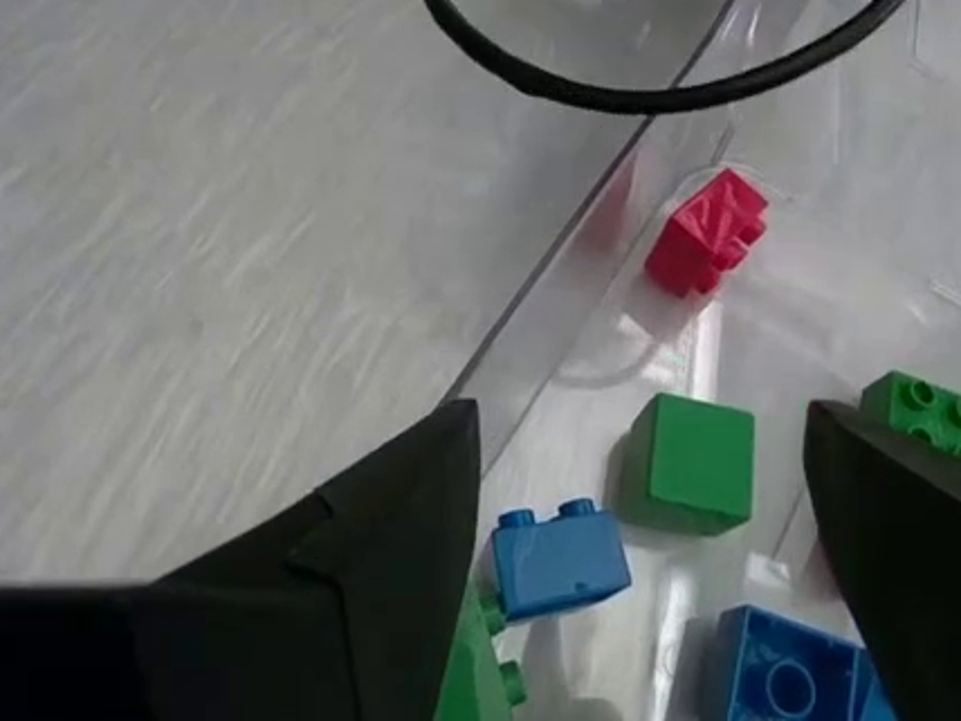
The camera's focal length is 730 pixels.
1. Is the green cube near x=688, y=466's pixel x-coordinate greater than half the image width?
yes
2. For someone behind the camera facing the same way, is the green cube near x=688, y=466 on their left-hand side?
no
